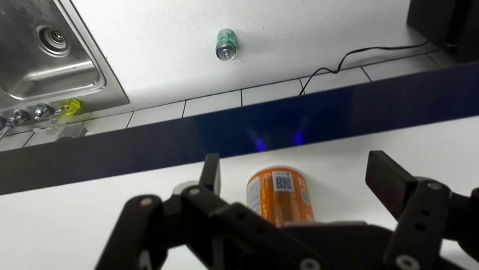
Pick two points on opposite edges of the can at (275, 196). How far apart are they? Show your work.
Actual size ≈ 5.4 cm
Opposite edges: (247, 201), (308, 191)
Size in pixels = sqrt((308 - 247)^2 + (201 - 191)^2) = 62 px
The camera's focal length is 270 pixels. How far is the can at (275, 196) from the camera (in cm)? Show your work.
Depth = focal length * actual size / size in pixels = 270 * 5.4 / 62 = 23.5 cm
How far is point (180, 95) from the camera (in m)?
0.970
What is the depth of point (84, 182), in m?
0.254
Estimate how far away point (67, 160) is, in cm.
28.4
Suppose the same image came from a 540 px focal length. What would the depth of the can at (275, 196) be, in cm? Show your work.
Depth = focal length * actual size / size in pixels = 540 * 5.4 / 62 = 47.0 cm
